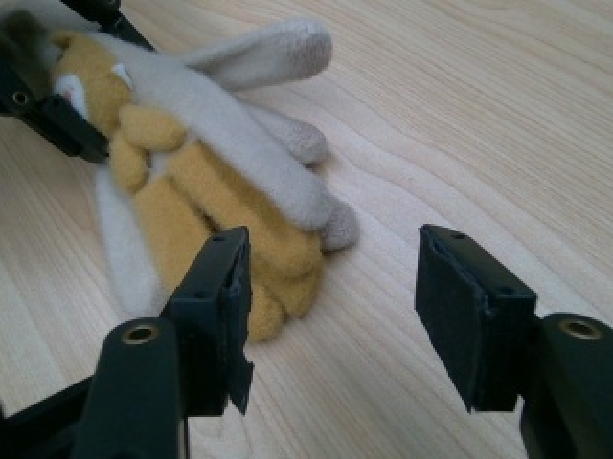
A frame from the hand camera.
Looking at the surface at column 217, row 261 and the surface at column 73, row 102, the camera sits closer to the surface at column 217, row 261.
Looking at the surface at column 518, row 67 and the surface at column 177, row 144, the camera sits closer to the surface at column 177, row 144.
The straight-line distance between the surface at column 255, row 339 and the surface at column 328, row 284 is 35 mm.
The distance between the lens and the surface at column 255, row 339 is 153 mm.
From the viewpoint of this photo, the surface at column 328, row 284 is 163 mm away.
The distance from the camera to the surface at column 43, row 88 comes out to 167 mm.
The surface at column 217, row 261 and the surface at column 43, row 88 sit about 138 mm from each other.
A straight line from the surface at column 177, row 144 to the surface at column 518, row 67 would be 166 mm long.
